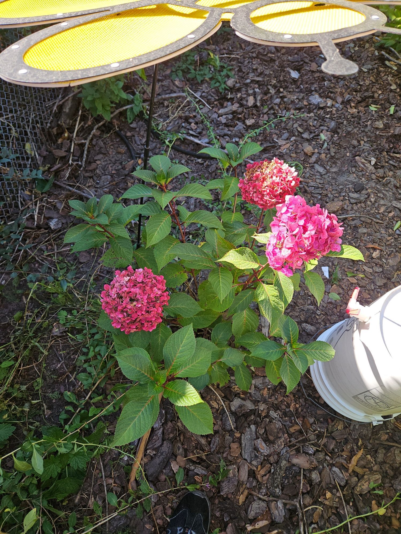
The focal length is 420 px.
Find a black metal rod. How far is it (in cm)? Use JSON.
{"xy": [147, 144], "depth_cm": 100.6}
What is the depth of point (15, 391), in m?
1.159
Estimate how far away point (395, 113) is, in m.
1.646
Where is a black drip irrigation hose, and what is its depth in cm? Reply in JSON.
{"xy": [159, 137], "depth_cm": 168.7}
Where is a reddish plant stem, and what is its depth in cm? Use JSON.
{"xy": [182, 236], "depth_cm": 95.6}
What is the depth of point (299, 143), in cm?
164.9
